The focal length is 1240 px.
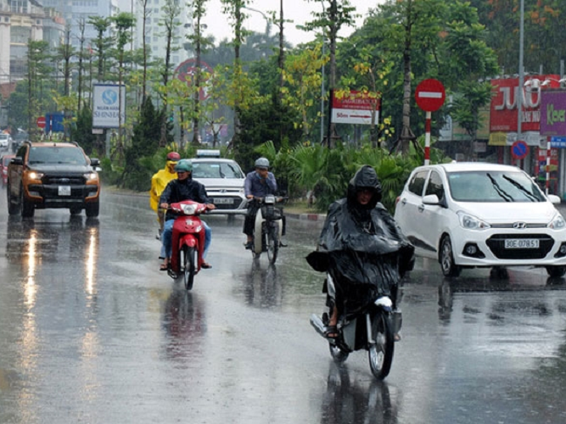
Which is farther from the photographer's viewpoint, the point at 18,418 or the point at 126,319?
the point at 126,319

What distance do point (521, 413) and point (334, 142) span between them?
30371mm

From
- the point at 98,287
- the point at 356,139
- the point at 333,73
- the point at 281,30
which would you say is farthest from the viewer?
the point at 356,139

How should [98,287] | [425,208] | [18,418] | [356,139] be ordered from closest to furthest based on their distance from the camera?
1. [18,418]
2. [98,287]
3. [425,208]
4. [356,139]

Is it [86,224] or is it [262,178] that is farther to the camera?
[86,224]

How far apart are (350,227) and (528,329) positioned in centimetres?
342

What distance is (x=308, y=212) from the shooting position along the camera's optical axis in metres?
35.6

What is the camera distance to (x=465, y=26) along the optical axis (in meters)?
66.1

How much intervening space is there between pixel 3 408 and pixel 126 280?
841 cm

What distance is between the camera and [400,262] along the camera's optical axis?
31.2 ft

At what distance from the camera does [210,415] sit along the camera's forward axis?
7749mm

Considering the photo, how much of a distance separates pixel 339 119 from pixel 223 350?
98.9 ft

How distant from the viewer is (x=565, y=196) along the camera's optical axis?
204 ft

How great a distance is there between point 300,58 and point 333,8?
13.6 m

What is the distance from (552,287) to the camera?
16303 millimetres

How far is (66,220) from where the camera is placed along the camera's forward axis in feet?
99.1

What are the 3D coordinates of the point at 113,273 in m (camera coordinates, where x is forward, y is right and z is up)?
(17.15, -2.35, -0.85)

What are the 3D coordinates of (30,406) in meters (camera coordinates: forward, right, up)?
(7.93, -1.62, -1.25)

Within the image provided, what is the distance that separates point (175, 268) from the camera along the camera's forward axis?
1578 cm

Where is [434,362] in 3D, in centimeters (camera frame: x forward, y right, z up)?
(1003, 123, -122)

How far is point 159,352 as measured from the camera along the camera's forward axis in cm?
1034

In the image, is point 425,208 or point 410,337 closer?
point 410,337

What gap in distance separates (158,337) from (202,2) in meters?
47.8
